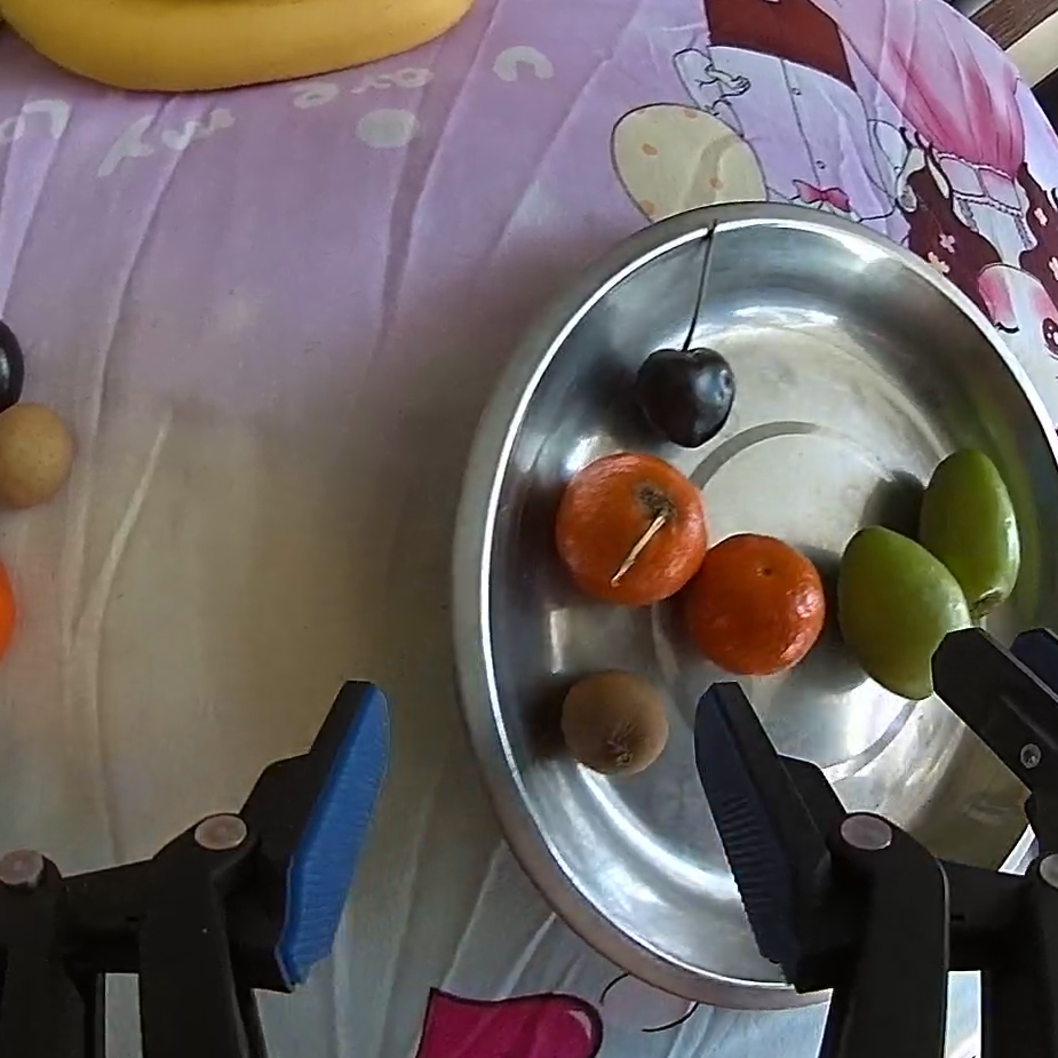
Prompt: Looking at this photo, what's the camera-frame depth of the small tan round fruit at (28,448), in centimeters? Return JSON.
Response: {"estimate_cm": 13.5}

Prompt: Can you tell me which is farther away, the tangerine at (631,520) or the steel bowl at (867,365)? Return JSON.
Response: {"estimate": "steel bowl"}

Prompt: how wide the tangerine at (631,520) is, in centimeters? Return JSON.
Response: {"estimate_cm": 3.6}

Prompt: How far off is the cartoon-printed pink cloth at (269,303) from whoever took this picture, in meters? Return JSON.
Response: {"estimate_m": 0.171}

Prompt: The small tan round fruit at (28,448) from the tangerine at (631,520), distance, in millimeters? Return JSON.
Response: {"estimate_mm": 146}

